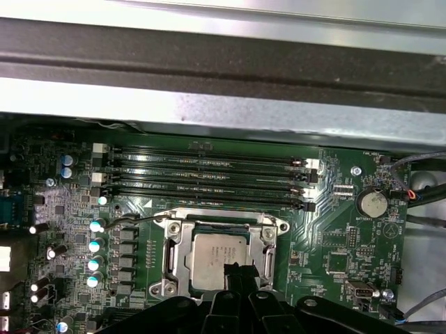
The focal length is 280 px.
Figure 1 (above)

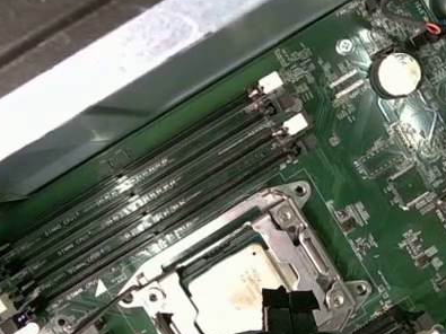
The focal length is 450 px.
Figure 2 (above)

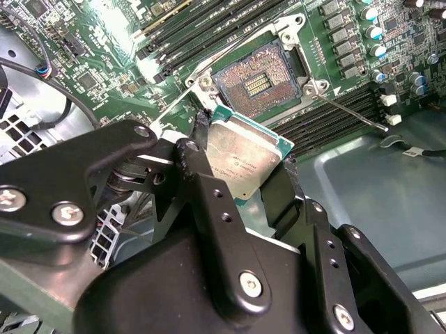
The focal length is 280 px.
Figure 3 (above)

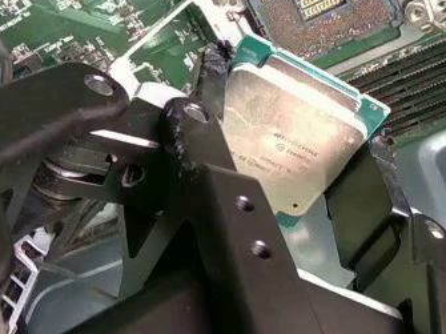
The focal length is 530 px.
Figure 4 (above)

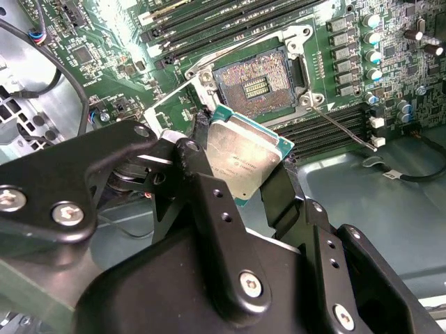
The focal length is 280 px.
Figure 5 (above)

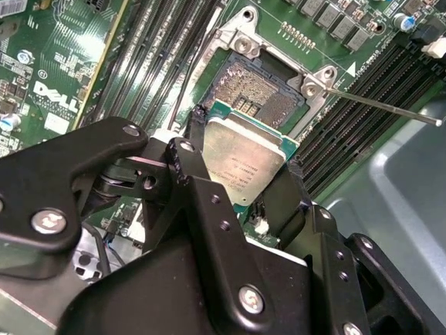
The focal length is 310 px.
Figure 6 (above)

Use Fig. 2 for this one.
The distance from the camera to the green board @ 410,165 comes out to 20.5 cm.
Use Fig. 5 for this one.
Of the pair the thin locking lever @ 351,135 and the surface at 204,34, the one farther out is the thin locking lever @ 351,135.
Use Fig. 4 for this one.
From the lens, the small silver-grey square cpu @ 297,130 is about 14.2 cm away.
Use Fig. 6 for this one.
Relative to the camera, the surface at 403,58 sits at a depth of 16.6 cm.
